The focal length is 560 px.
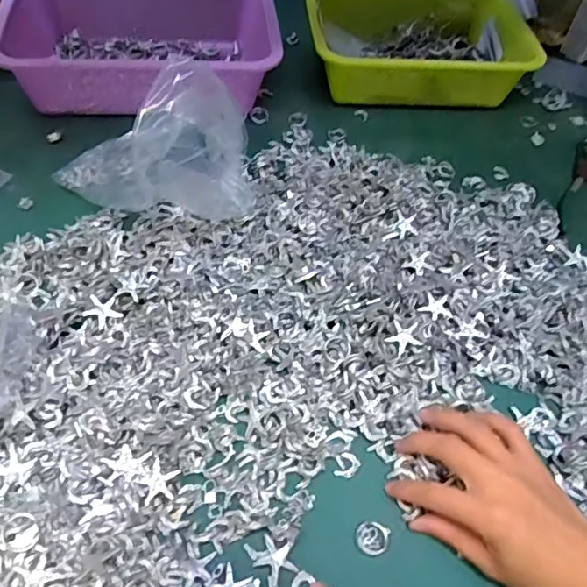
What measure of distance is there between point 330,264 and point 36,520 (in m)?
0.312

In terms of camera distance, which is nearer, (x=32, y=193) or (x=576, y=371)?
(x=576, y=371)

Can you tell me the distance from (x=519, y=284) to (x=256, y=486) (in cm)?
29.2

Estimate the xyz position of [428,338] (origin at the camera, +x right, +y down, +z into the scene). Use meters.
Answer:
(0.109, 0.037, 0.452)

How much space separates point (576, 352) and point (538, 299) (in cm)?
5.2

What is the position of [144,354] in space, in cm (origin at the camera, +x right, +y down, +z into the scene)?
(-11.5, 4.7, 42.6)

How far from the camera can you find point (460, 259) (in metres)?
0.492

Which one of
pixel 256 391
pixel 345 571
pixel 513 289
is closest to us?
pixel 345 571

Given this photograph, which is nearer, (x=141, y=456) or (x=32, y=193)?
(x=141, y=456)

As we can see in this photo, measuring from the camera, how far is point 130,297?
44.6cm

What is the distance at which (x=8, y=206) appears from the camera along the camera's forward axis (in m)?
0.528

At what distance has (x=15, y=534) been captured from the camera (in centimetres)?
32.8

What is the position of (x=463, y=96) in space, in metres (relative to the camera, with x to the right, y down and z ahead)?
(0.207, -0.239, 0.692)

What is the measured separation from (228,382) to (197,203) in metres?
0.202

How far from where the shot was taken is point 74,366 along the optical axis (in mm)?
394

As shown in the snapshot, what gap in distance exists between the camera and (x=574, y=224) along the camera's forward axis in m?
0.591

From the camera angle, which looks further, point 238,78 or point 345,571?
point 238,78

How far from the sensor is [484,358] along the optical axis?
454mm

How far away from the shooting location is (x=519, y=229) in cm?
56.0

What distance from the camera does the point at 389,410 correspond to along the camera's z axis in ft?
1.354

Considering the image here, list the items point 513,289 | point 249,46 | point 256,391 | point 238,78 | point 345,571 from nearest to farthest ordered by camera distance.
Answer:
1. point 345,571
2. point 256,391
3. point 513,289
4. point 238,78
5. point 249,46

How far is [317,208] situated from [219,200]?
0.312ft

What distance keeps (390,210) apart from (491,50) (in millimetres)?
335
